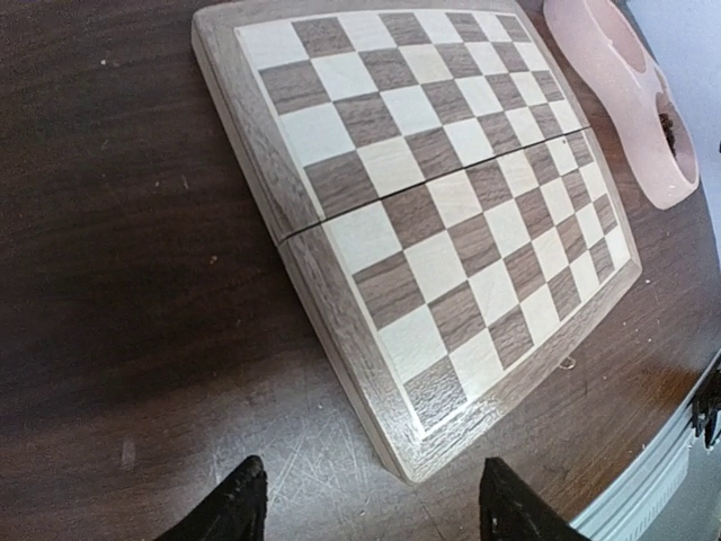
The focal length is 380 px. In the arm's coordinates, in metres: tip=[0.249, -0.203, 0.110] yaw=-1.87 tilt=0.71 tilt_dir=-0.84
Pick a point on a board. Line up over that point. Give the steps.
Board: pixel (450, 214)
Going straight down, the gripper lands at: (296, 415)
Gap right in the image ≈ 0.076 m
Gap up in the image ≈ 0.108 m
Image right, in the arm's axes = (cos(yaw), sin(yaw)) = (cos(-1.87), sin(-1.87)) = (-0.295, -0.956)
Image up, in the arm's axes = (-sin(yaw), cos(yaw)) = (0.956, -0.295)
Move = gap right × image right + gap up × image up = 0.076 × (-0.295, -0.956) + 0.108 × (0.956, -0.295) = (0.081, -0.105) m
Goal = tip + move = (0.249, -0.203) + (0.081, -0.105) = (0.330, -0.308) m
Distance to move = √(0.081² + (-0.105)²) = 0.133 m
Already lined up (within 0.02 m)? 0.133 ≥ 0.02, so no
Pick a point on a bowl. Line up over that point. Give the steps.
Bowl: pixel (614, 79)
Going straight down, the gripper lands at: (296, 415)
Gap right in the image ≈ 0.314 m
Gap up in the image ≈ 0.311 m
Image right, in the arm's axes = (cos(yaw), sin(yaw)) = (cos(-1.87), sin(-1.87)) = (-0.295, -0.956)
Image up, in the arm's axes = (-sin(yaw), cos(yaw)) = (0.956, -0.295)
Move = gap right × image right + gap up × image up = 0.314 × (-0.295, -0.956) + 0.311 × (0.956, -0.295) = (0.205, -0.392) m
Goal = tip + move = (0.249, -0.203) + (0.205, -0.392) = (0.454, -0.595) m
Distance to move = √(0.205² + (-0.392)²) = 0.442 m
Already lined up (within 0.02 m)? 0.442 ≥ 0.02, so no
